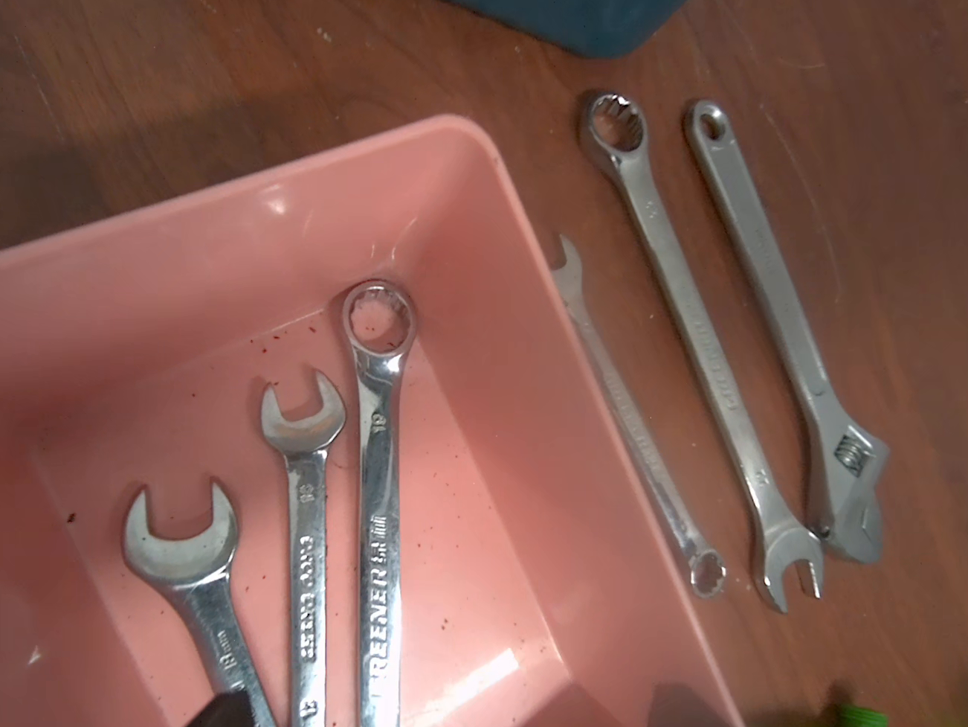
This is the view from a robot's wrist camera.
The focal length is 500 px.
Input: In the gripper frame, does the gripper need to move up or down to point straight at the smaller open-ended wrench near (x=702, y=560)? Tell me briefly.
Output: Shift down.
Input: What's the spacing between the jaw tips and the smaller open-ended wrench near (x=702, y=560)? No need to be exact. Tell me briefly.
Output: The gap is 19 centimetres.
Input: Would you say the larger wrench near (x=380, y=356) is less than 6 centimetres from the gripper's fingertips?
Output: Nope.
